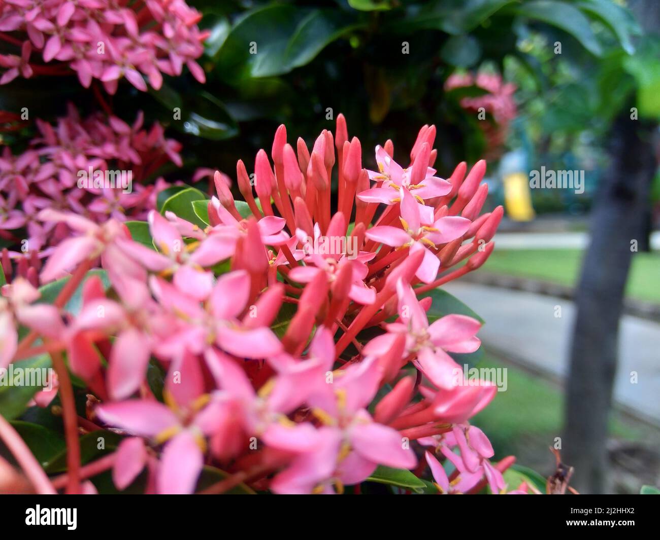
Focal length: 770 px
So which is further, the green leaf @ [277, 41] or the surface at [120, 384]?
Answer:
The green leaf @ [277, 41] is the more distant one.
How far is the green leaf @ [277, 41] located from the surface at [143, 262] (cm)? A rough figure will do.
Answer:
Roughly 19 cm.
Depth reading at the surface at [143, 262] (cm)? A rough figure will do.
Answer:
Looks like 27 cm.
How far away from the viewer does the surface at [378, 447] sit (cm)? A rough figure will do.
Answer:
Somewhere near 26 cm.
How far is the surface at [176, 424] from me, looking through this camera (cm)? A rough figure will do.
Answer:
Close to 26 cm.
